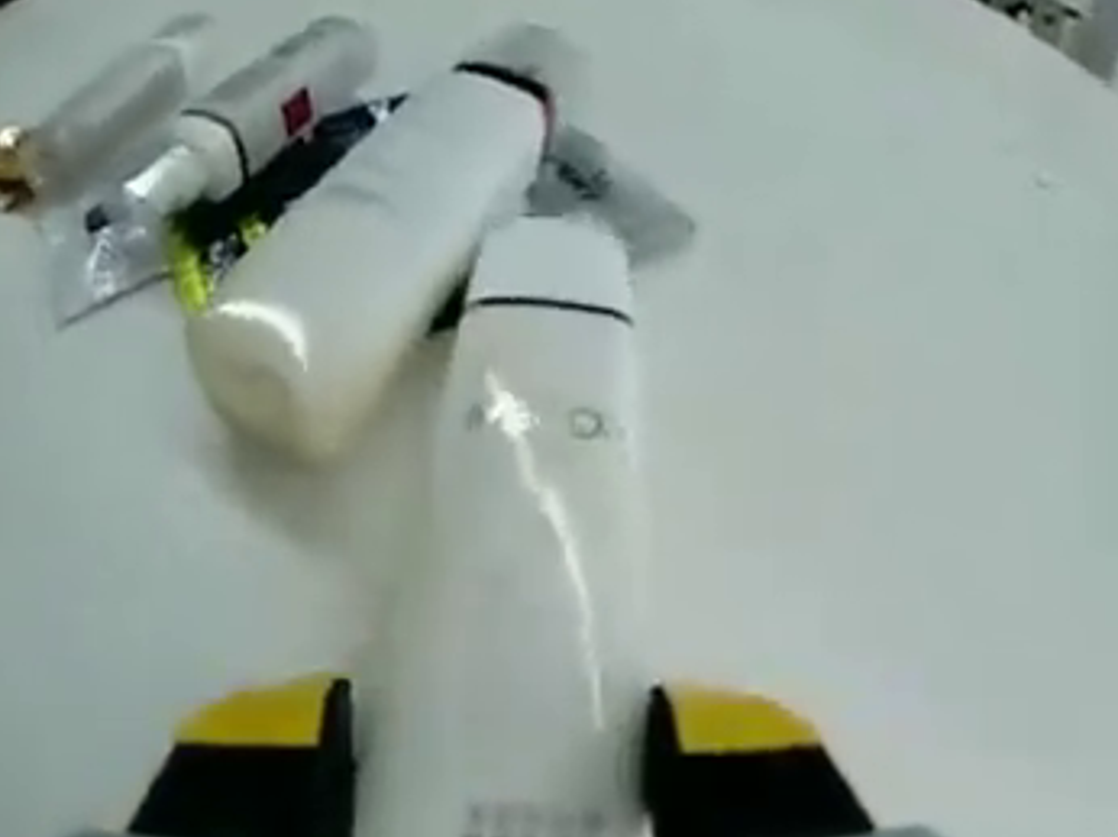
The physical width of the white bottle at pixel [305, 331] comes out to 4.2 cm.
